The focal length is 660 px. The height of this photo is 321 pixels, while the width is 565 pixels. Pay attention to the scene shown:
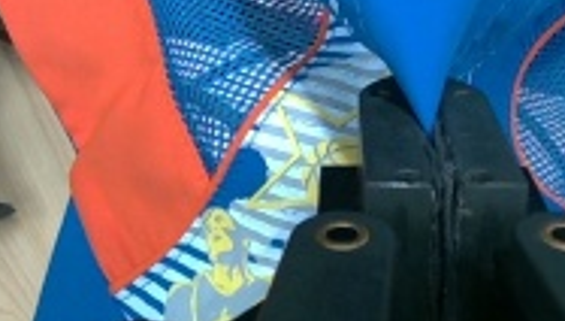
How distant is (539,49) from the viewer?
0.426ft

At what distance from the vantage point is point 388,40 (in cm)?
9.4

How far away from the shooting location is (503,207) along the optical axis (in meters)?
0.077

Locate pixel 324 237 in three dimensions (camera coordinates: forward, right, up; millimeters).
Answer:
(72, 5, -8)

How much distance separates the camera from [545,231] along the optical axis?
0.231 feet

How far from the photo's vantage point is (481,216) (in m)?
0.077

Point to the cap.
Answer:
[358,28]

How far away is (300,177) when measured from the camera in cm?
12.4

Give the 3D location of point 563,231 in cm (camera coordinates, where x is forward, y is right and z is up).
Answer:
(7.1, 3.1, -0.8)

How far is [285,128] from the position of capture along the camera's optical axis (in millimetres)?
129

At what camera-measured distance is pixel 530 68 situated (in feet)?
0.425
